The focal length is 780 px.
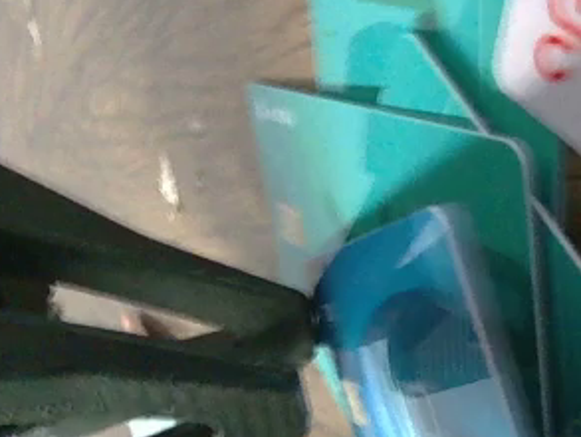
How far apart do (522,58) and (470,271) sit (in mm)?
27

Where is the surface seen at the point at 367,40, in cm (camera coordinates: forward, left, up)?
(10.9, -1.1, 2.5)

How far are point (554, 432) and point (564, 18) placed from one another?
4.8cm

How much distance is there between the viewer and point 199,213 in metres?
0.208

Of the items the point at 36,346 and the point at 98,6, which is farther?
the point at 98,6

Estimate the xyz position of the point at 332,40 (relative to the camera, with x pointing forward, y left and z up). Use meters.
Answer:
(0.119, -0.007, 0.027)

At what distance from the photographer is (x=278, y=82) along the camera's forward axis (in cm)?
14.2

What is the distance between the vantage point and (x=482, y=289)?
9.3 centimetres

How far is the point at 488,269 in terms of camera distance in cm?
9.3

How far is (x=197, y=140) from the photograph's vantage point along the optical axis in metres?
0.193

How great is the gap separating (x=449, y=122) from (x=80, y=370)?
0.224 feet

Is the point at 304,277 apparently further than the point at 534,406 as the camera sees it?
Yes

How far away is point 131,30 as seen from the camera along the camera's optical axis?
0.718 ft

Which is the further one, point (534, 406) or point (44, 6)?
point (44, 6)

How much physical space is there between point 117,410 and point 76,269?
0.031 m

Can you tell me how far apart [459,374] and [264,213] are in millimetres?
78

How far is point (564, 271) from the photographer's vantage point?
0.080 m

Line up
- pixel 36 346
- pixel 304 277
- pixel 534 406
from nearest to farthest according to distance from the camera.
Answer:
1. pixel 534 406
2. pixel 36 346
3. pixel 304 277

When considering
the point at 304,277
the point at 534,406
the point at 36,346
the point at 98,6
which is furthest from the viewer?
the point at 98,6

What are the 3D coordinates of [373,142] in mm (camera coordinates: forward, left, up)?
(112, -12, 11)

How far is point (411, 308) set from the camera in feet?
0.343

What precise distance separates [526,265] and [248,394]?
5.9 centimetres

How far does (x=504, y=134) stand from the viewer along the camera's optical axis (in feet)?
0.284
